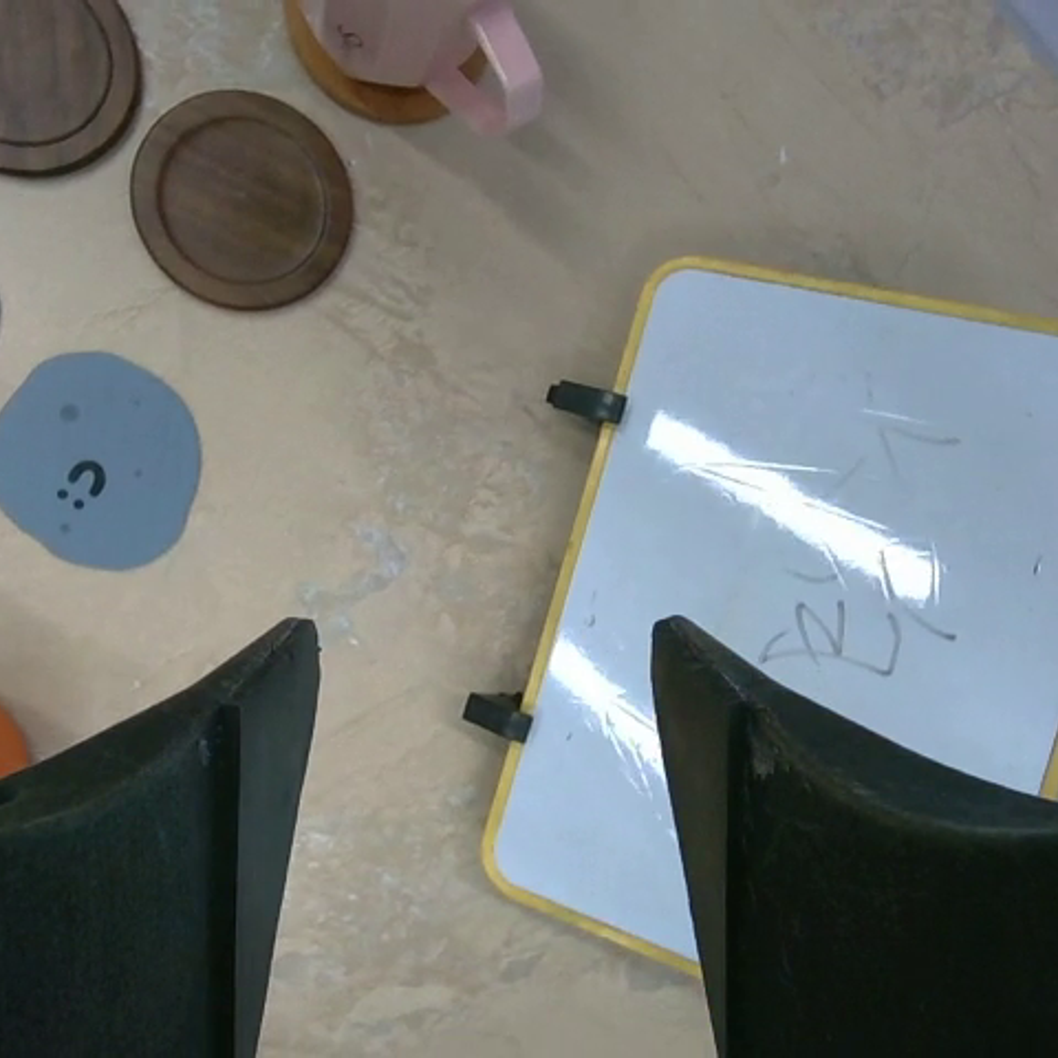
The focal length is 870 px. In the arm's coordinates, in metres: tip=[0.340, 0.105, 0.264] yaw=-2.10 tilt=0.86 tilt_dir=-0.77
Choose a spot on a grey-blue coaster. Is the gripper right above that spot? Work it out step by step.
Grey-blue coaster: at (95, 446)
Where the gripper would land: (342, 542)
Gap right in the picture ≈ -0.102 m
Gap up in the picture ≈ 0.044 m
Picture right, in the arm's axes = (cos(yaw), sin(yaw)) = (cos(-2.10), sin(-2.10)) = (-0.505, -0.863)
Picture up, in the arm's axes = (-sin(yaw), cos(yaw)) = (0.863, -0.505)
Move = gap right · picture right + gap up · picture up = -0.102 · (-0.505, -0.863) + 0.044 · (0.863, -0.505) = (0.089, 0.066) m
Goal = tip + move = (0.340, 0.105) + (0.089, 0.066) = (0.429, 0.171) m
Length of the move = √(0.089² + 0.066²) = 0.111 m
Lined up (within 0.02 m)? 0.111 ≥ 0.02, so no
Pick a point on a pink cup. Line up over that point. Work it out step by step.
Pink cup: at (384, 42)
Where the gripper would land: (342, 542)
Gap right in the picture ≈ 0.010 m
Gap up in the picture ≈ 0.184 m
Picture right, in the arm's axes = (cos(yaw), sin(yaw)) = (cos(-2.10), sin(-2.10)) = (-0.505, -0.863)
Picture up, in the arm's axes = (-sin(yaw), cos(yaw)) = (0.863, -0.505)
Move = gap right · picture right + gap up · picture up = 0.010 · (-0.505, -0.863) + 0.184 · (0.863, -0.505) = (0.154, -0.102) m
Goal = tip + move = (0.340, 0.105) + (0.154, -0.102) = (0.494, 0.003) m
Length of the move = √(0.154² + (-0.102)²) = 0.185 m
Lined up already (within 0.02 m)? 0.185 ≥ 0.02, so no
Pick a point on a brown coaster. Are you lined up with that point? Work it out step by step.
Brown coaster: at (23, 87)
Where the gripper would land: (342, 542)
Gap right in the picture ≈ -0.124 m
Gap up in the picture ≈ 0.184 m
Picture right, in the arm's axes = (cos(yaw), sin(yaw)) = (cos(-2.10), sin(-2.10)) = (-0.505, -0.863)
Picture up, in the arm's axes = (-sin(yaw), cos(yaw)) = (0.863, -0.505)
Move = gap right · picture right + gap up · picture up = -0.124 · (-0.505, -0.863) + 0.184 · (0.863, -0.505) = (0.221, 0.014) m
Goal = tip + move = (0.340, 0.105) + (0.221, 0.014) = (0.561, 0.119) m
Length of the move = √(0.221² + 0.014²) = 0.221 m
Lined up (within 0.02 m)? 0.221 ≥ 0.02, so no
